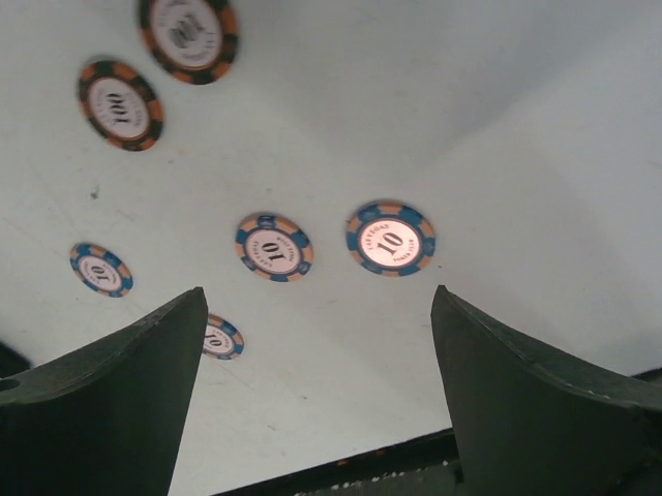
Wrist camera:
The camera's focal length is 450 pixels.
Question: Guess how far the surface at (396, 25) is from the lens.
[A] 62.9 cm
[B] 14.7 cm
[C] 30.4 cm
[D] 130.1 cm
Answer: [B] 14.7 cm

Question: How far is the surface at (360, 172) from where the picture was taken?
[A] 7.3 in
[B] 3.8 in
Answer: [A] 7.3 in

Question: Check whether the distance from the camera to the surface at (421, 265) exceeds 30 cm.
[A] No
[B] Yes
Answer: [A] No

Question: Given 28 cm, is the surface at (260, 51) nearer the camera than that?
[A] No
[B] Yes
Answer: [B] Yes

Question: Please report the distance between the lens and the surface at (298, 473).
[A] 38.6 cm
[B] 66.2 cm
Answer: [A] 38.6 cm

